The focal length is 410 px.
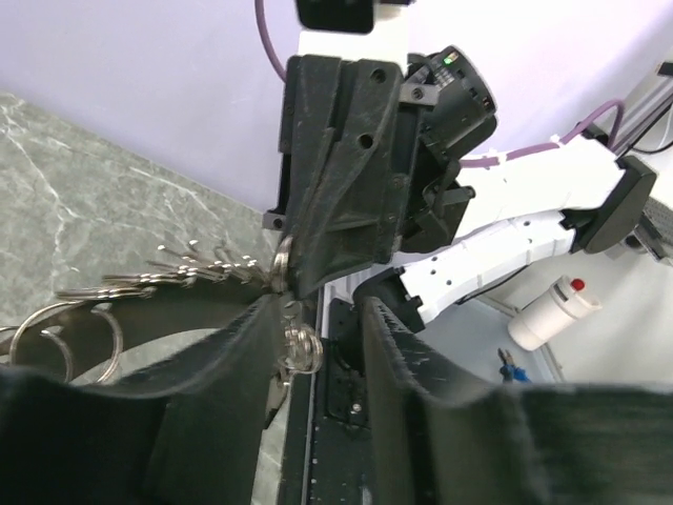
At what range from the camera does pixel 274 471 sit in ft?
1.369

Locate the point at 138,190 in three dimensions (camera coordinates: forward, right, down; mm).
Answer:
(595, -286, -93)

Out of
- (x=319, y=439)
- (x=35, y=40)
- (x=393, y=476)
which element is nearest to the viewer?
(x=393, y=476)

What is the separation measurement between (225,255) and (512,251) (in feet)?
1.264

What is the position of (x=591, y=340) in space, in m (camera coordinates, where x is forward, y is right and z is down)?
(1.018, 0.640, 0.213)

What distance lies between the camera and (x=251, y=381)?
0.106 meters

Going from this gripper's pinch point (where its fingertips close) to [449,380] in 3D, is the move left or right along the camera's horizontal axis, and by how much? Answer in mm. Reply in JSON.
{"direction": "right", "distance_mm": 27}

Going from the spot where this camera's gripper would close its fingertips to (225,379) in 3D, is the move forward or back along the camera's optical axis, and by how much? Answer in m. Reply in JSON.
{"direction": "back", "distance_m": 0.068}

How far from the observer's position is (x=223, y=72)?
0.618 m

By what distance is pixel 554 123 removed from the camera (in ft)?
2.266

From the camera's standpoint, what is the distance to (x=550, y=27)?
60.1 centimetres

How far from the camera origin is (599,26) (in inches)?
23.59

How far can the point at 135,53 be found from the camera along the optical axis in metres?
0.603

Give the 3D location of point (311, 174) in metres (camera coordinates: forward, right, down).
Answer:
(0.177, -0.010, -0.035)

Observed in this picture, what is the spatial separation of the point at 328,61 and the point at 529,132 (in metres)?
0.617

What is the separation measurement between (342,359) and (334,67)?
1.391 feet

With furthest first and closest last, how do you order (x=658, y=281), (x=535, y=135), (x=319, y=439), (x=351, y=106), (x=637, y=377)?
(x=637, y=377) > (x=658, y=281) > (x=535, y=135) > (x=319, y=439) > (x=351, y=106)

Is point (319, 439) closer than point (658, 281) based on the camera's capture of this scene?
Yes

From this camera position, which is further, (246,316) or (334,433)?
(334,433)

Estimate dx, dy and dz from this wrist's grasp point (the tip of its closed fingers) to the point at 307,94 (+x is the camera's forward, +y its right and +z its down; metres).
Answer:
(0.046, -0.007, -0.094)

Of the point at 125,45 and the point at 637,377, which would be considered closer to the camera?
the point at 125,45

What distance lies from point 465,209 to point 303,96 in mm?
191

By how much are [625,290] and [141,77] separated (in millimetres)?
1080

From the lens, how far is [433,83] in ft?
0.880

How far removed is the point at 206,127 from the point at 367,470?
557 millimetres

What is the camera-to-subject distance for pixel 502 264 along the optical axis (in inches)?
18.12

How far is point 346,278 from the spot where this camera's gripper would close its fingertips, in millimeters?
550
